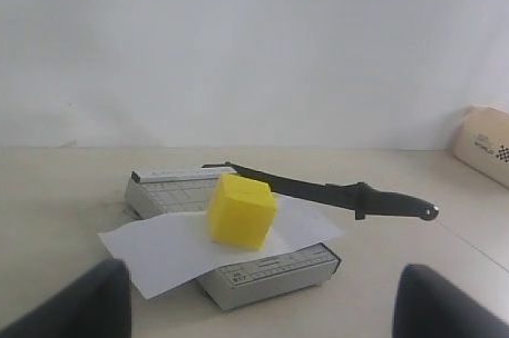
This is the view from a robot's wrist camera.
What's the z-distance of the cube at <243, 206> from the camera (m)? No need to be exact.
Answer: The cube at <243, 206> has a depth from the camera of 0.59 meters.
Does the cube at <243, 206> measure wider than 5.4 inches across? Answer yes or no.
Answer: no
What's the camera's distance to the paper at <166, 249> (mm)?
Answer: In camera coordinates, the paper at <166, 249> has a depth of 575 millimeters.
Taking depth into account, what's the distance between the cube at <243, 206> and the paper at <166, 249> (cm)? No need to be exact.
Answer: A string stretched from the cube at <243, 206> to the paper at <166, 249> would measure 10 centimeters.
